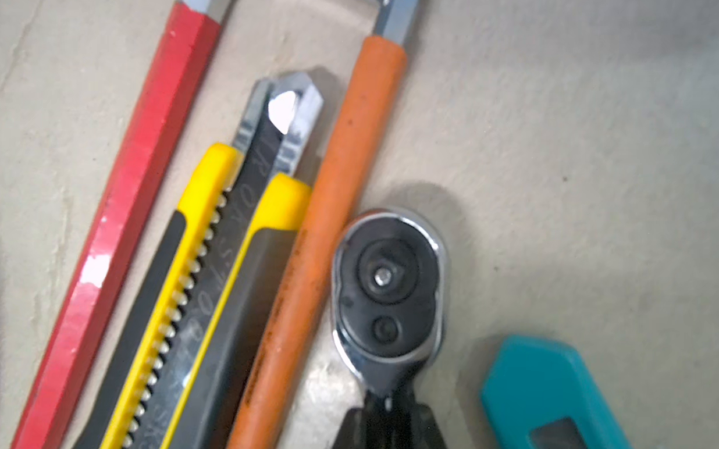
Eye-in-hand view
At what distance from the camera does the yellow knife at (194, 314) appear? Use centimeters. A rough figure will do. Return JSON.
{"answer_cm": 10}
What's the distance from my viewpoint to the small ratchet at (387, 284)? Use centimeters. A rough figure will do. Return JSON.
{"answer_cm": 9}
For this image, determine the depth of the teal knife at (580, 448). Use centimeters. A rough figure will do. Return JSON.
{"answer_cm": 8}
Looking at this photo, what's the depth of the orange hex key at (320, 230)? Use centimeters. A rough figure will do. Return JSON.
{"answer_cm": 9}
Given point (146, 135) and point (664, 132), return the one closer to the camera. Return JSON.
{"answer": "point (664, 132)"}
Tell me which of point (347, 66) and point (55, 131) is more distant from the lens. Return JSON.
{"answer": "point (55, 131)"}
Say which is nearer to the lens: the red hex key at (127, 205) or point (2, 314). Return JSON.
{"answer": "red hex key at (127, 205)"}
